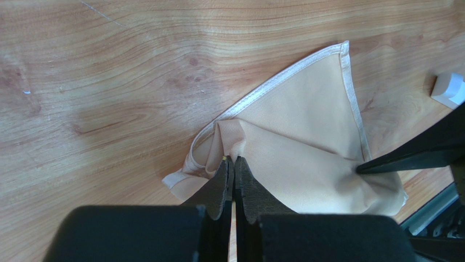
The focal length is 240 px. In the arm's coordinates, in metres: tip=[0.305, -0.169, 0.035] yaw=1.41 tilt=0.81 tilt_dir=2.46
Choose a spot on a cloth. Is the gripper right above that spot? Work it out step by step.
Cloth: at (291, 127)
Where the gripper would land: (217, 152)
Offset right in the image ≈ 0.067 m
Offset up in the image ≈ 0.014 m
Image right, in the arm's axes = (cos(yaw), sin(yaw)) = (cos(1.41), sin(1.41)) = (0.160, 0.987)
Image up, in the arm's axes = (-sin(yaw), cos(yaw)) = (-0.987, 0.160)
Move = offset right × image right + offset up × image up = 0.067 × (0.160, 0.987) + 0.014 × (-0.987, 0.160) = (-0.003, 0.068) m
Goal = tip + move = (0.305, -0.169) + (-0.003, 0.068) = (0.302, -0.101) m
Distance to move = √((-0.003)² + 0.068²) = 0.068 m
Lined up (within 0.02 m)? 0.068 ≥ 0.02, so no
